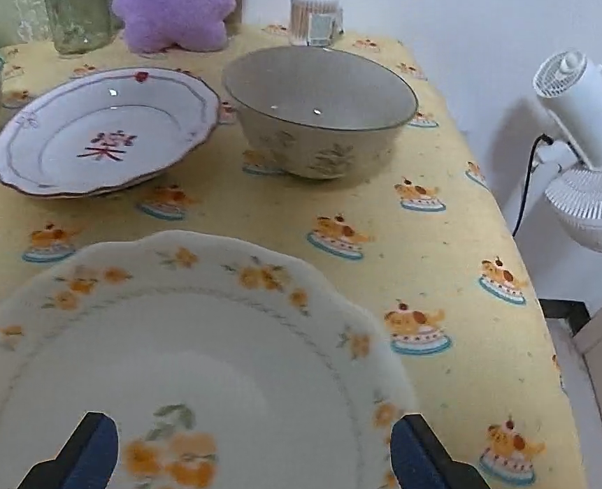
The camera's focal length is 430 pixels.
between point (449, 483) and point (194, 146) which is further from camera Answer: Point (194, 146).
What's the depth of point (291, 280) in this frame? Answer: 206 mm.
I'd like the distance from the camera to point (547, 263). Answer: 989 mm.
